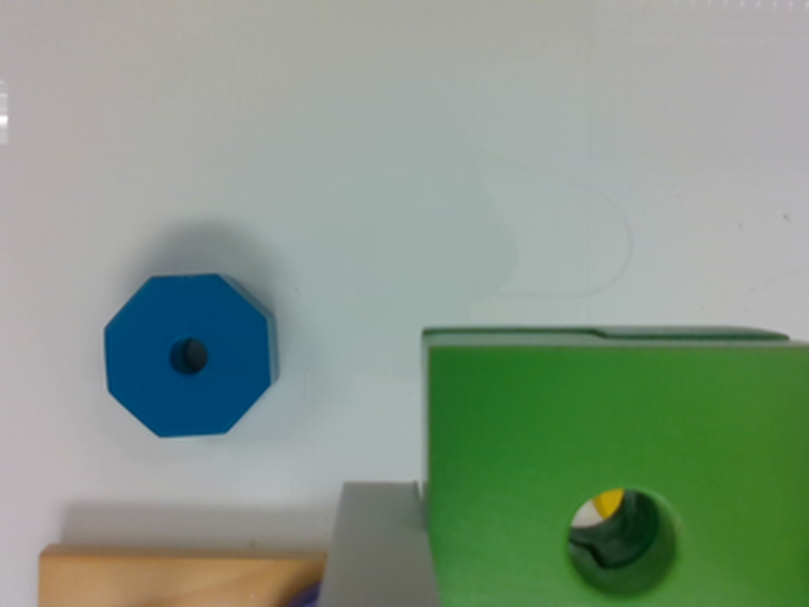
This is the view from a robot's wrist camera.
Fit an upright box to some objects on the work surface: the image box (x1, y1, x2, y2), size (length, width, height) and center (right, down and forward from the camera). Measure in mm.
blue octagonal block: [106, 276, 278, 438]; [70, 69, 28]; [-93, 22, 351] mm

